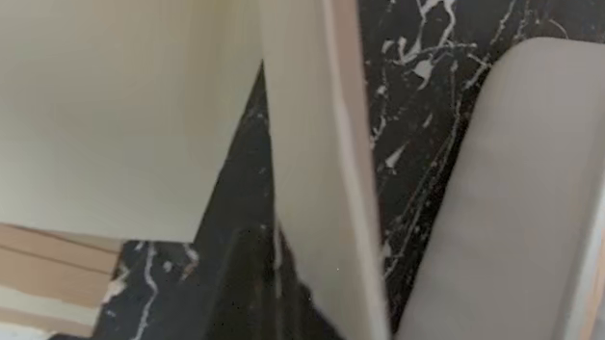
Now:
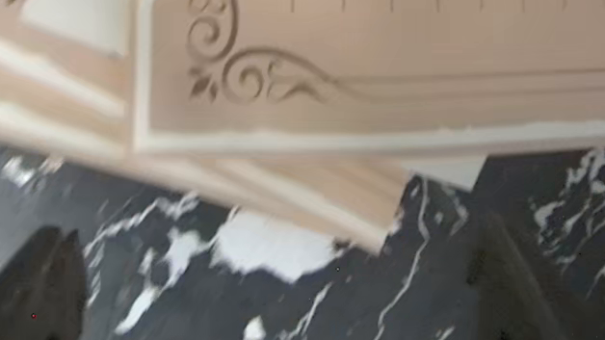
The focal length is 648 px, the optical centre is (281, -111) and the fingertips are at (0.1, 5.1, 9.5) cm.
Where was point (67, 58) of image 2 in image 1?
out of view
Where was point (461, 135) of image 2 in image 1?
[178, 177]
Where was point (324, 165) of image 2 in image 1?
[12, 256]
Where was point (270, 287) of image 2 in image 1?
out of view
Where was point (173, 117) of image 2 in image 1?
out of view
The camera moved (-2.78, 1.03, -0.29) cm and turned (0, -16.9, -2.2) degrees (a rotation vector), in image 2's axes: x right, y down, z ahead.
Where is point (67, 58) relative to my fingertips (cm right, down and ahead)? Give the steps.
Same point in image 1: out of view, so can't triangulate
Estimated depth ≈ 14.0 cm
Right of the camera ≈ -4.6 cm
Down from the camera ≈ 3.4 cm
Offset = (right, down, depth) - fingertips = (-4.6, 3.4, 14.0) - (0.1, 5.1, 9.5) = (-4.7, -1.7, 4.5) cm
Would closing now pinch that exact spot? no
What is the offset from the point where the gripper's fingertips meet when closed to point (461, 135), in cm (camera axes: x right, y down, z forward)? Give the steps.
Same point in image 1: (178, 177)
Lens distortion: small
Corrected for the turn = (178, 177) rotated by (0, 16.9, 2.2) degrees = (360, 175)
Parallax in x = 360 - 461 = -101 px
Pixels from centre = 360 - 281 = 79 px
Depth = (focal length × move right - pixels from centre × move ahead) / parallax = (648 × (-2.78) - 79 × (-0.29)) / (-101) = (-1801.44 - (-22.91)) / (-101) = -1778.53 / (-101) = 17.6 cm
Right of the camera ≈ 4.9 cm
Down from the camera ≈ 6.2 cm
Offset = (right, down, depth) - fingertips = (4.9, 6.2, 17.6) - (0.1, 5.1, 9.5) = (4.8, 1.1, 8.1) cm
Would closing now pinch that exact spot? no
